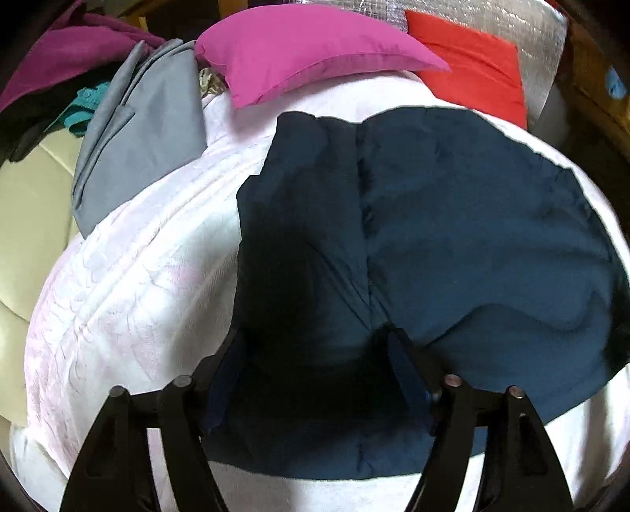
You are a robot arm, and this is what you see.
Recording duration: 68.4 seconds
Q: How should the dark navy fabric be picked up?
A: Pinch a loose edge gently with the gripper and lift slowly so it doesn't snag.
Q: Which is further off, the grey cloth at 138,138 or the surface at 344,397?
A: the grey cloth at 138,138
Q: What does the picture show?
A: A robot gripper is over a dark navy piece of fabric on a white bedspread, with pink and red cushions and a grey cloth nearby.
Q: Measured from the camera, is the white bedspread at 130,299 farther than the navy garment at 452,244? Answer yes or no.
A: yes
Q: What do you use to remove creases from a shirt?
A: An iron
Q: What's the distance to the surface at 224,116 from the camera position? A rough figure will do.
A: 34 cm
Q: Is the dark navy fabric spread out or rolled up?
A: Spread out
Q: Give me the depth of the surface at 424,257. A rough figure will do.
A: 12 cm
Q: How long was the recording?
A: The recording lasted 68.4 seconds.
